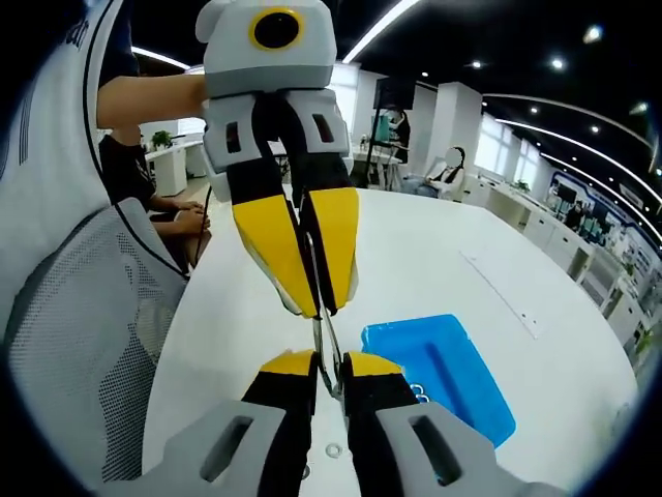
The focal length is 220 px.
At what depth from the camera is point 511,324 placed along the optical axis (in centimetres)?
28.2

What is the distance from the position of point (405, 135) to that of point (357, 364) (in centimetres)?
301.0

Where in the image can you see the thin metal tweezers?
(323,312)

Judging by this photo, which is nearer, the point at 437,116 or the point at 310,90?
the point at 310,90

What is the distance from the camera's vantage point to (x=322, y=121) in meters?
0.103

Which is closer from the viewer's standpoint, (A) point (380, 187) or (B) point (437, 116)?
(A) point (380, 187)

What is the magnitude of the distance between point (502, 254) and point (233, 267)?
2.317 feet

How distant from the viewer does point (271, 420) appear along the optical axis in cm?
4.8

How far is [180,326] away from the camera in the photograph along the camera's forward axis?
0.715 feet

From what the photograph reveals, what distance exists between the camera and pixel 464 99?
2860 mm

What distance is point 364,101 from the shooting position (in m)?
3.599

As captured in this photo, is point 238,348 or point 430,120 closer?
point 238,348

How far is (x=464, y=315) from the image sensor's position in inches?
11.84

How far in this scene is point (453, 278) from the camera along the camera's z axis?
1.269ft

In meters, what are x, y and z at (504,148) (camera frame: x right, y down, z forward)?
(4.512, -2.767, 3.931)

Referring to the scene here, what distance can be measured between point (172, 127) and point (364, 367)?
5179 millimetres

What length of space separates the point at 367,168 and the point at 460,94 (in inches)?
122.02

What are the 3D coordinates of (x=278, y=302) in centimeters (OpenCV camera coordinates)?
(-7.3, 6.7, 28.7)
